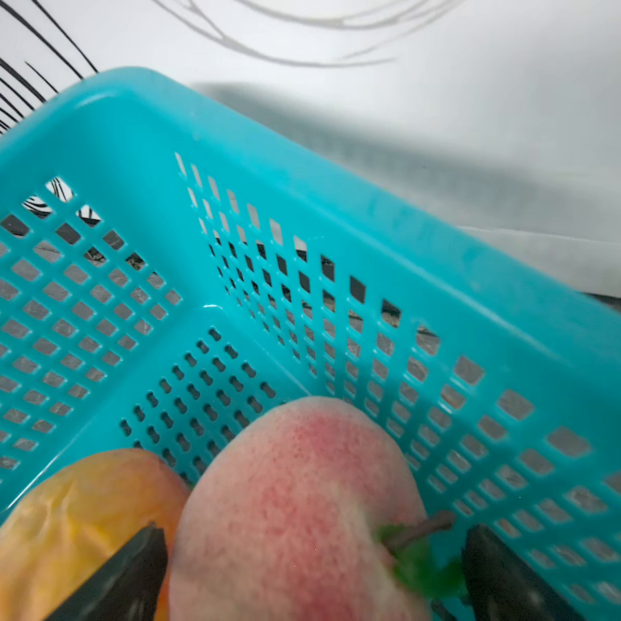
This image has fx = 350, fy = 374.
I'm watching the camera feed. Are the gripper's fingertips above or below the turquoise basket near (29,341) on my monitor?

below

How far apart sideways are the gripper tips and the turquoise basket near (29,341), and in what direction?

left: 12.6 cm

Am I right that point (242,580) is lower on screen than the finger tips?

yes

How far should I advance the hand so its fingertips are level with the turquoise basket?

6.6 cm

